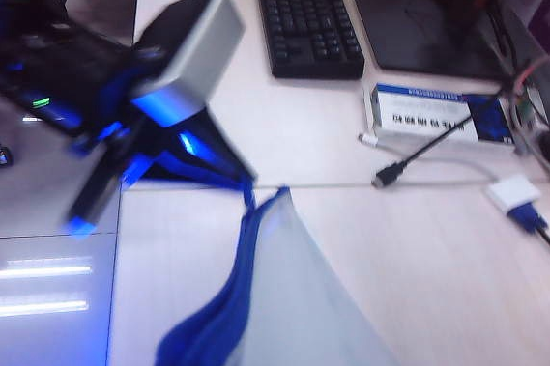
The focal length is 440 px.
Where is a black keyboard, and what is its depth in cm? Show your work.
Position in the image: (312, 43)
Opposite edges: (265, 30), (353, 30)
Size in the image = 353 - 265 = 88 px
Actual size ≈ 13.3 cm
Depth = focal length · actual size / size in the image = 440 · 13.3 / 88 = 66.5 cm
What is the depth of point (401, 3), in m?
0.802
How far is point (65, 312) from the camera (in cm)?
113.3
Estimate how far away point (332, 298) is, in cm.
43.9
